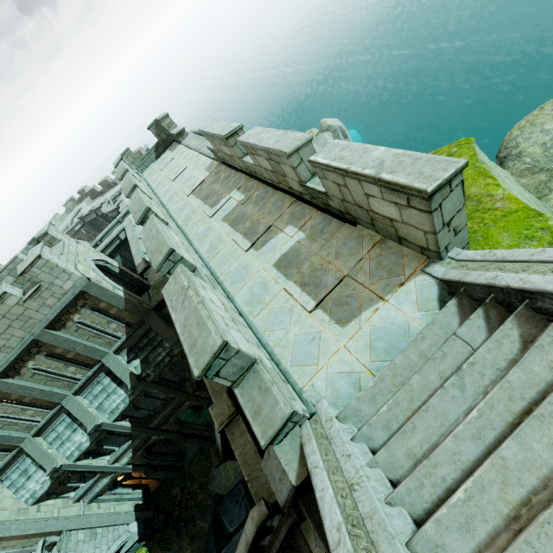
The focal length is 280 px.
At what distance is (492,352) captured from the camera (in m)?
2.60

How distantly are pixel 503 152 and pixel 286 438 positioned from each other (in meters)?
11.8

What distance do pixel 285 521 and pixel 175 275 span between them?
7.33 metres

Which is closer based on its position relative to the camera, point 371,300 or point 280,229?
point 371,300

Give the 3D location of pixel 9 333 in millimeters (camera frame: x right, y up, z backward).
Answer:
(-11938, -2535, -12383)

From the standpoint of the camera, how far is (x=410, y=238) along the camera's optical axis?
4.03m

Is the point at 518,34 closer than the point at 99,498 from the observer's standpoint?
No

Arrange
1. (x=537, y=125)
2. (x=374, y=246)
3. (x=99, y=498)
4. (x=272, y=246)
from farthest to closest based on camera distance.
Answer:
(x=99, y=498), (x=537, y=125), (x=272, y=246), (x=374, y=246)

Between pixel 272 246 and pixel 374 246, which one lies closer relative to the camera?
pixel 374 246

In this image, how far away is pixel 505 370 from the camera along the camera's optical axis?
2479 mm

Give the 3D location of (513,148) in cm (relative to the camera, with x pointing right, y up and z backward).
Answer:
(802, 434, -935)

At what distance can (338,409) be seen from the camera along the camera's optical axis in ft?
11.9

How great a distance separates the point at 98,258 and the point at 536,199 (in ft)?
59.8

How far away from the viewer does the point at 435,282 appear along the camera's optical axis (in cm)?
387

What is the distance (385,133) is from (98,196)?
1888 inches

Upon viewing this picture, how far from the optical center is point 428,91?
4734 centimetres

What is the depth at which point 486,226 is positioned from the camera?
169 inches

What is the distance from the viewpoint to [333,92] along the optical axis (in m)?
71.5

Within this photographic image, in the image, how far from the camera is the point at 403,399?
2.98m

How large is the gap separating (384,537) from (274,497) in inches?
261

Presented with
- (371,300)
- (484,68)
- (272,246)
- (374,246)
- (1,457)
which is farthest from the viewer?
(484,68)

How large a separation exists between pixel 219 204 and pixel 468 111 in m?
51.5

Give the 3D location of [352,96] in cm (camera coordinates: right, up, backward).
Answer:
(1722, 4056, -6225)
